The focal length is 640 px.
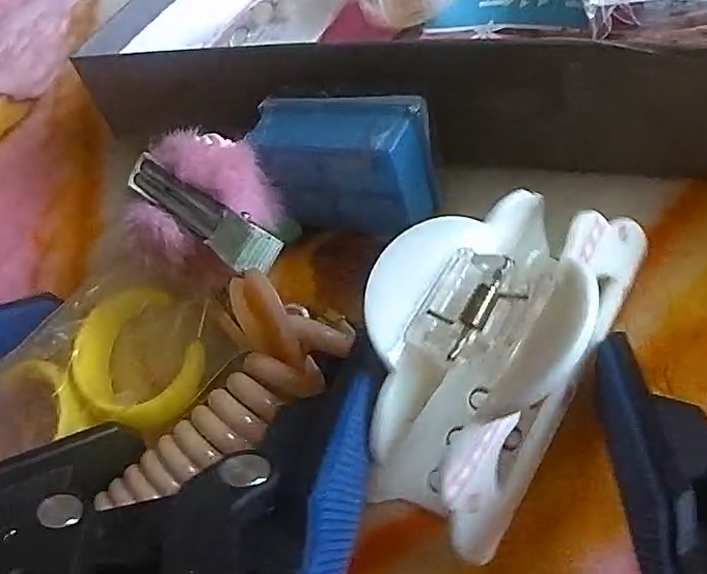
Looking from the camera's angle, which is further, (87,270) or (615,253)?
(87,270)

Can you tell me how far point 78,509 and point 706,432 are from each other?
91 mm

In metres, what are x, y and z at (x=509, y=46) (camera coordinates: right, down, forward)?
(0.032, -0.051, 0.126)

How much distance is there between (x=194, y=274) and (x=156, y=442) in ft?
0.126

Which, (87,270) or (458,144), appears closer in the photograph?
(458,144)

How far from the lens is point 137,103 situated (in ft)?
0.657

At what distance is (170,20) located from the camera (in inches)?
9.35

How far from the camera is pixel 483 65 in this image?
133 mm

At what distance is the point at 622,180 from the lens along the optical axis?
0.143m

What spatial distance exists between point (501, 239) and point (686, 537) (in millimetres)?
67

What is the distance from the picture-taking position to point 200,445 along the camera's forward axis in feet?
0.423

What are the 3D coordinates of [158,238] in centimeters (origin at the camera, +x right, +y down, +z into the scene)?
(-4.5, -1.0, 14.1)

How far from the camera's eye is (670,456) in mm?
79

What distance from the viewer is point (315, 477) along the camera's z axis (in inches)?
3.38

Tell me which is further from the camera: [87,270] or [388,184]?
[87,270]

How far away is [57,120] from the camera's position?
26.1 centimetres

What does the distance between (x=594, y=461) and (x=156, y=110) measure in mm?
166

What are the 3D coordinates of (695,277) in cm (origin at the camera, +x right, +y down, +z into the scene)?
(7.2, 0.0, 12.3)

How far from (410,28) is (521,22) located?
0.134 feet

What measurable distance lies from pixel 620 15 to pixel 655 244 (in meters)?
0.071

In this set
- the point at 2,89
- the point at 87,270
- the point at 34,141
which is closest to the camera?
the point at 87,270

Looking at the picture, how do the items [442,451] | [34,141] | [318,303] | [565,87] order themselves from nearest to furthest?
[442,451] → [565,87] → [318,303] → [34,141]

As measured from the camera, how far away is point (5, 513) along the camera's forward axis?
106 mm
